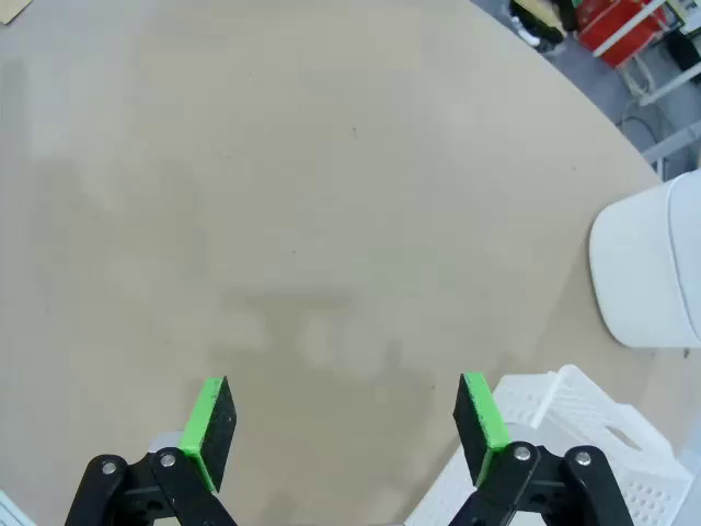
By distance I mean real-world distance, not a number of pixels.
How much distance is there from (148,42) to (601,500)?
370mm

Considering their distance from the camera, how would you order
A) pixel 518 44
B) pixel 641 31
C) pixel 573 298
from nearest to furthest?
pixel 573 298 < pixel 518 44 < pixel 641 31

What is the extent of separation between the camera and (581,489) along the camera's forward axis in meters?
0.07

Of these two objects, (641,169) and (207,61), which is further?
(641,169)

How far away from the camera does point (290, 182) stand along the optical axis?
25.6 cm

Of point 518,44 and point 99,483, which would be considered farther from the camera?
point 518,44

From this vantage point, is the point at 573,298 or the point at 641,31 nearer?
the point at 573,298

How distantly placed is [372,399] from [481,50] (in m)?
0.30

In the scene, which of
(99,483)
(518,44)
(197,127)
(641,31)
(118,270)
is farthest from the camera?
(641,31)

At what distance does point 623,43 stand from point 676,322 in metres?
1.97

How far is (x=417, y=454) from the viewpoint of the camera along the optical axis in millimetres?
247

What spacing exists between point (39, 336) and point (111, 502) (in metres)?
0.21

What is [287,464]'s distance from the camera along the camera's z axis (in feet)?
0.76

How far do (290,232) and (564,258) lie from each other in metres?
0.21

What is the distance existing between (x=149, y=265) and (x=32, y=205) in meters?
0.11

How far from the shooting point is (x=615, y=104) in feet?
4.92

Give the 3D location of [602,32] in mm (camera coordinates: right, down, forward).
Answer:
(1209, -1144, 1381)

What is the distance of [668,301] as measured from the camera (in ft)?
0.70

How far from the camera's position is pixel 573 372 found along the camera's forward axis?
0.19m

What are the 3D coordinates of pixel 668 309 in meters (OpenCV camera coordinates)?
(0.222, 0.027, 0.214)

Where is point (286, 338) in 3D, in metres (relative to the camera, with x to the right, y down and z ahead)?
(-0.040, 0.041, 0.243)

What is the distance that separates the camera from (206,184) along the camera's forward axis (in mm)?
246

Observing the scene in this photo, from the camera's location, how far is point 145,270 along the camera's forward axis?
0.762ft
